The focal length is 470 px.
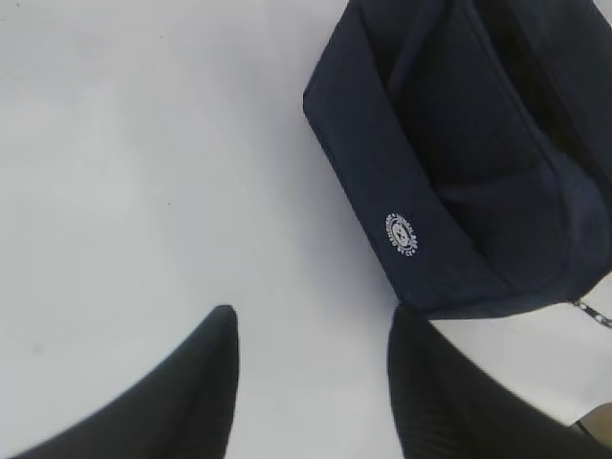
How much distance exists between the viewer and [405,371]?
103 millimetres

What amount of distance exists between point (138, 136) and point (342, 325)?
0.228 metres

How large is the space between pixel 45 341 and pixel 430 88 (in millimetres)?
314

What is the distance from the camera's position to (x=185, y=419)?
72mm

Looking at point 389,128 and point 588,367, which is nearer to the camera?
point 389,128

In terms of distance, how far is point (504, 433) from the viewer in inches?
2.63

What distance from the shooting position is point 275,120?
0.409 m

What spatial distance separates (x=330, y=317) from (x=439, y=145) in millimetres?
182

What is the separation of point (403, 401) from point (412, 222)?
21.2cm

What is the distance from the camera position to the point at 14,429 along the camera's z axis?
1.076 feet

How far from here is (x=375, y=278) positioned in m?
0.403

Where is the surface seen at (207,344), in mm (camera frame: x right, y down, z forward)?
(-20, 26, 94)

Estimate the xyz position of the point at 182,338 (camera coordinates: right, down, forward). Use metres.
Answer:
(-0.095, 0.095, 0.362)

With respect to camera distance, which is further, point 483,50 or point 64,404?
point 64,404

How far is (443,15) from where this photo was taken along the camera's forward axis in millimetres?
231

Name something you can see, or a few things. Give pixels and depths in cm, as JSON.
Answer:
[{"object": "bag", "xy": [459, 163], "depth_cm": 26.0}]

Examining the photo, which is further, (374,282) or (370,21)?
(374,282)

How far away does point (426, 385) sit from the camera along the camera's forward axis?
89 mm
